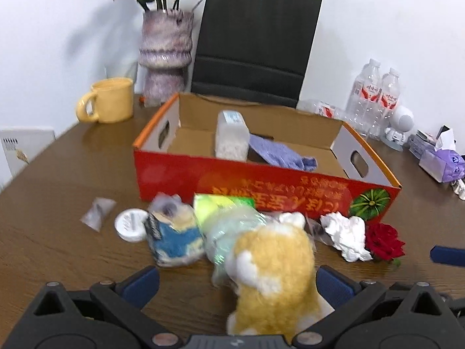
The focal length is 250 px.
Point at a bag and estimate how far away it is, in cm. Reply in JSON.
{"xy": [173, 236], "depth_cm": 22.7}
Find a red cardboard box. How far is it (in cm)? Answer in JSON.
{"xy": [273, 187], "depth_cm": 26.7}
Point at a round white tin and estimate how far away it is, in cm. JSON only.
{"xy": [131, 224], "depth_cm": 24.1}
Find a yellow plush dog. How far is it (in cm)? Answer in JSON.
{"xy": [273, 276], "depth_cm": 12.9}
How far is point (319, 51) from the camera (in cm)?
54.2
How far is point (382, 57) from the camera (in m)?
0.518
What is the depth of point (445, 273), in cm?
26.1
